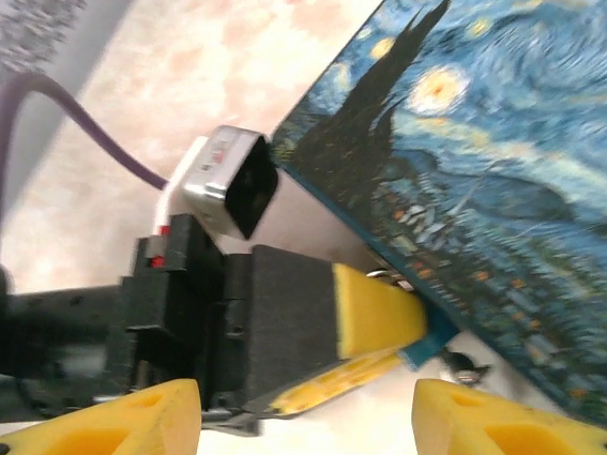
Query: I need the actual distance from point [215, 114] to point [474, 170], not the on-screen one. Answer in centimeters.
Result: 28.5
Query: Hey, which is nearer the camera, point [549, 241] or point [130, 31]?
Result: point [549, 241]
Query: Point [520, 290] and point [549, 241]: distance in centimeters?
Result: 1.6
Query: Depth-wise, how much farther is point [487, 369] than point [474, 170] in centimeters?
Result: 3.8
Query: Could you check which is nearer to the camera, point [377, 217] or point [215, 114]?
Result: point [377, 217]
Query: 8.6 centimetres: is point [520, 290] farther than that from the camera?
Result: yes
